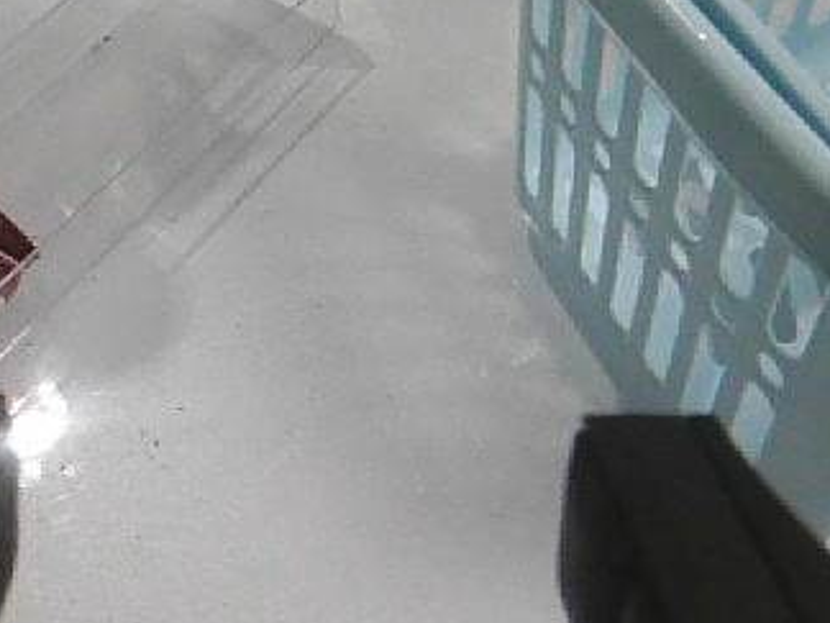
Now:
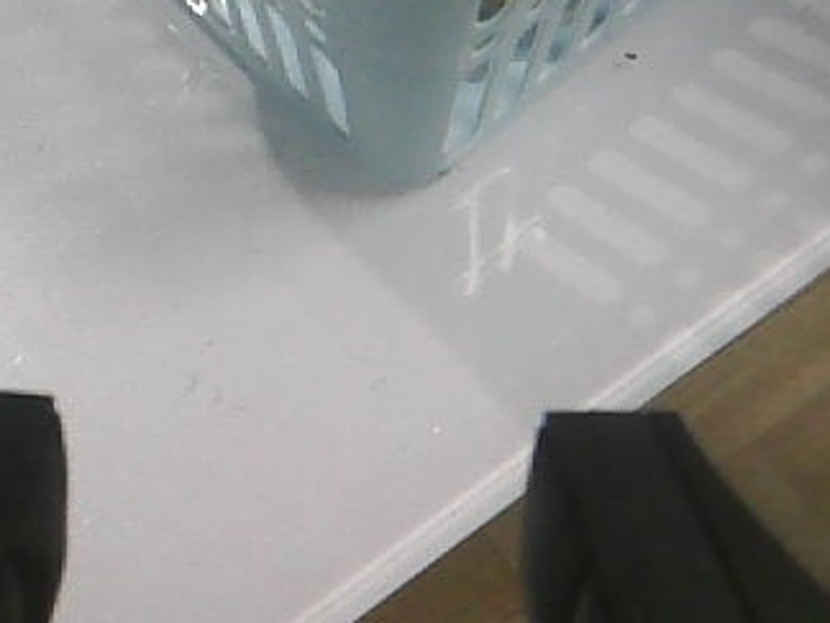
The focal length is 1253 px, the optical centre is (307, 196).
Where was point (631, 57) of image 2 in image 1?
out of view
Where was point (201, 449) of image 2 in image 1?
out of view
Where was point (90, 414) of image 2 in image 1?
out of view
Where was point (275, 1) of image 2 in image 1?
[722, 323]
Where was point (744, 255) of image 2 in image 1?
out of view
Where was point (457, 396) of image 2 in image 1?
out of view
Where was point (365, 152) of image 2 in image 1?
hidden
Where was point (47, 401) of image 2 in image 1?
on the gripper
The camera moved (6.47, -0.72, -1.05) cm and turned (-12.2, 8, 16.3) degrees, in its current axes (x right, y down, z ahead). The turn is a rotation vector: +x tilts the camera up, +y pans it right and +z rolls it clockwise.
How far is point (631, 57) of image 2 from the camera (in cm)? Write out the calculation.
Match in image 1: out of view, so can't triangulate
Depth ~ 42.9 cm
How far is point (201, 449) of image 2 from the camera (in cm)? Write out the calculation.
Match in image 1: out of view, so can't triangulate
Depth ~ 37.8 cm
